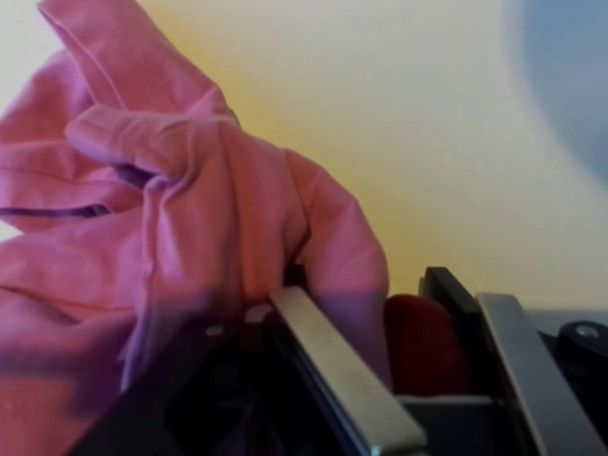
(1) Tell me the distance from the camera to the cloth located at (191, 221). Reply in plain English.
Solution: By my estimate, the cloth located at (191, 221) is 12.0 centimeters from the camera.
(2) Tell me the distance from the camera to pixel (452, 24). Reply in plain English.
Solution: By my estimate, pixel (452, 24) is 18.8 centimeters from the camera.
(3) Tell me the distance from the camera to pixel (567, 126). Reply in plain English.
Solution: By my estimate, pixel (567, 126) is 18.6 centimeters from the camera.
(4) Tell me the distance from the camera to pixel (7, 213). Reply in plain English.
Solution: By my estimate, pixel (7, 213) is 14.9 centimeters from the camera.
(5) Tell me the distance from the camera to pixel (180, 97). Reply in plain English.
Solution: By my estimate, pixel (180, 97) is 15.6 centimeters from the camera.
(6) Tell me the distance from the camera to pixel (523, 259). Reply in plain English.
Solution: By my estimate, pixel (523, 259) is 18.1 centimeters from the camera.
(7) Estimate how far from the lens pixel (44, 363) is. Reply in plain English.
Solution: Relative to the camera, pixel (44, 363) sits at a depth of 11.5 centimeters.
